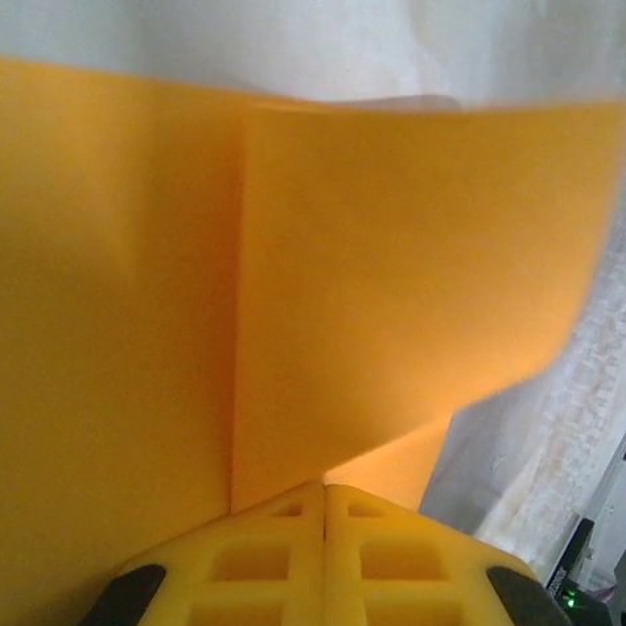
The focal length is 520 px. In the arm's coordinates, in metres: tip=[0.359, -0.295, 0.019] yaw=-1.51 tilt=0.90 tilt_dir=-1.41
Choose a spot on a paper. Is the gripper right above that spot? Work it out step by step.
Paper: at (65, 263)
Spot straight below the gripper: (306, 500)
Offset right in the picture: about -0.036 m
Offset up in the picture: about 0.052 m
Picture right, in the arm's axes = (cos(yaw), sin(yaw)) = (cos(-1.51), sin(-1.51)) = (0.061, -0.998)
Picture up, in the arm's axes = (-sin(yaw), cos(yaw)) = (0.998, 0.061)
Move = offset right * picture right + offset up * picture up = -0.036 * (0.061, -0.998) + 0.052 * (0.998, 0.061) = (0.050, 0.039) m
New position = tip + move = (0.359, -0.295) + (0.050, 0.039) = (0.409, -0.256) m
Length of the move = sqrt(0.050^2 + 0.039^2) = 0.063 m
Lined up (within 0.02 m)? 0.063 >= 0.02, so no
